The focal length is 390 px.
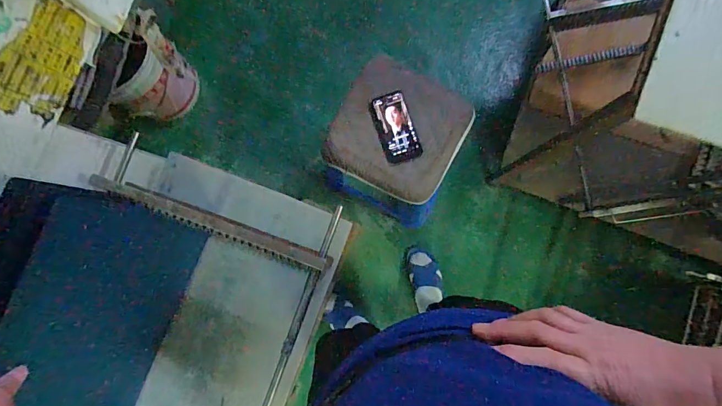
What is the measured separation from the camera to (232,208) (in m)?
0.86

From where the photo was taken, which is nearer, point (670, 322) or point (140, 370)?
point (140, 370)

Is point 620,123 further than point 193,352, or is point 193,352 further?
point 620,123

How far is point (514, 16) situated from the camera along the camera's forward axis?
4.643 ft

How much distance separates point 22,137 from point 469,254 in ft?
4.00

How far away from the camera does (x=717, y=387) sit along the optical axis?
11.08 inches

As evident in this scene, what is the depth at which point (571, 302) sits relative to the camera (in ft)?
4.40

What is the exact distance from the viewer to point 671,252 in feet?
4.04

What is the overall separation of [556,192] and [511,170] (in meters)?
0.16

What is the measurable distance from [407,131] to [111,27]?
0.60 metres

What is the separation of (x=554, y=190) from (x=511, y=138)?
217mm

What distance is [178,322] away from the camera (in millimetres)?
857

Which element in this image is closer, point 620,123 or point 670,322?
point 620,123

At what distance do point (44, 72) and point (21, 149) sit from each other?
11.2 centimetres

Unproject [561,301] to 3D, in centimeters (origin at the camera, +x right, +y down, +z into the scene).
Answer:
(70.3, 34.4, 134.2)

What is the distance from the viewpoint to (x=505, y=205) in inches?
52.05

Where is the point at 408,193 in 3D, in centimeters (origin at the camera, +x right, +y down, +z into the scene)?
(11.6, -2.3, 92.1)

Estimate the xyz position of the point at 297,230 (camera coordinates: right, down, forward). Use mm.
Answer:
(-139, 59, 847)

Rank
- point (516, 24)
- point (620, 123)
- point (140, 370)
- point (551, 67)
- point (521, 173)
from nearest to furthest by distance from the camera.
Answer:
1. point (140, 370)
2. point (620, 123)
3. point (551, 67)
4. point (521, 173)
5. point (516, 24)

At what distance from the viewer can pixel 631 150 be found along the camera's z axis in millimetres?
1037

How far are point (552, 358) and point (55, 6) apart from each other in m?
0.70

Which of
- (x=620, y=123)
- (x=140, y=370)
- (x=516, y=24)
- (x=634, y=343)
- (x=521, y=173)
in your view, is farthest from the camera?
(x=516, y=24)

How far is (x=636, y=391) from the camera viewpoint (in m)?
0.30
